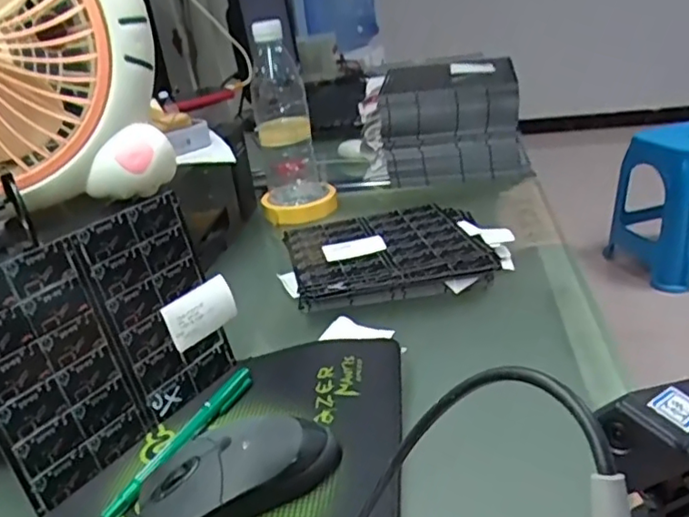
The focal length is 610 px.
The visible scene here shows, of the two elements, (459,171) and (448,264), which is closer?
(448,264)

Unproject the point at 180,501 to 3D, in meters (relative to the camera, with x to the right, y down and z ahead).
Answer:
(-0.086, 0.128, 0.319)

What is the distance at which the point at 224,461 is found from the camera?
1.073 ft

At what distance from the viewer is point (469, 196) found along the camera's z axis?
0.781m

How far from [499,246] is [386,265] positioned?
11.6 centimetres

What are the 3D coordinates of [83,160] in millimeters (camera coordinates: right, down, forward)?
(-188, -70, 436)

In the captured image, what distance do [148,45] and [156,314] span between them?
0.199 m

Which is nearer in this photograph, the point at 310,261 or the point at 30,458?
the point at 30,458

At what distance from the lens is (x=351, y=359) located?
431 millimetres

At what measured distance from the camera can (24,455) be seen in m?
0.342

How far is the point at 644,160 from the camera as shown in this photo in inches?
84.52

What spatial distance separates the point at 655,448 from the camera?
0.209m

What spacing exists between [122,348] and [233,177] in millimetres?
322

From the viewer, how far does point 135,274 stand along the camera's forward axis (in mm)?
399

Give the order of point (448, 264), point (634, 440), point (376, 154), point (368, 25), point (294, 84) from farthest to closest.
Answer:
1. point (368, 25)
2. point (376, 154)
3. point (294, 84)
4. point (448, 264)
5. point (634, 440)

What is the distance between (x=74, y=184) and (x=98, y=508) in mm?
226

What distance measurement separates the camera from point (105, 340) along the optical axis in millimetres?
382

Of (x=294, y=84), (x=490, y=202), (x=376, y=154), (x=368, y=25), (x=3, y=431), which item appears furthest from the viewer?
(x=368, y=25)

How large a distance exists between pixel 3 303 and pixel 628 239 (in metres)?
2.339

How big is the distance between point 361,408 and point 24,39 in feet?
1.099

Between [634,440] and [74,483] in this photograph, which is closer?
[634,440]

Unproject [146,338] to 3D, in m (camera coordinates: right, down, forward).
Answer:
(-0.132, 0.053, 0.406)

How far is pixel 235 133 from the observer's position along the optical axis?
752 millimetres
